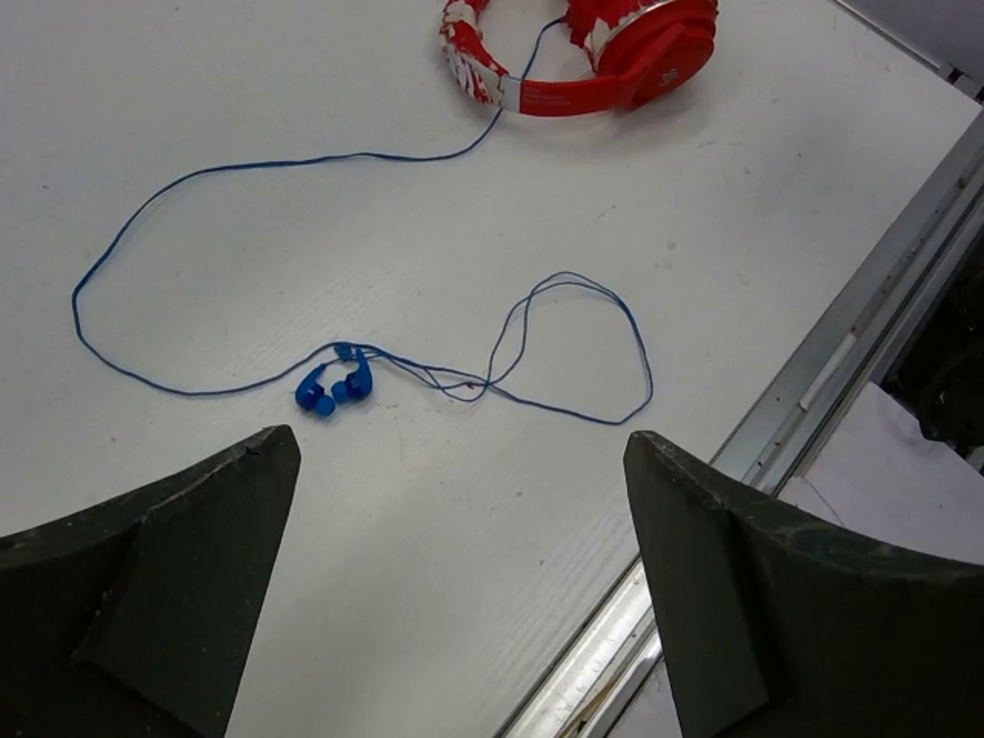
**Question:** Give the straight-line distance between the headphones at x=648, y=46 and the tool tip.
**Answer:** Around 365 millimeters, I'd say.

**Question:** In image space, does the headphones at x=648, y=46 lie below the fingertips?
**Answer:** No.

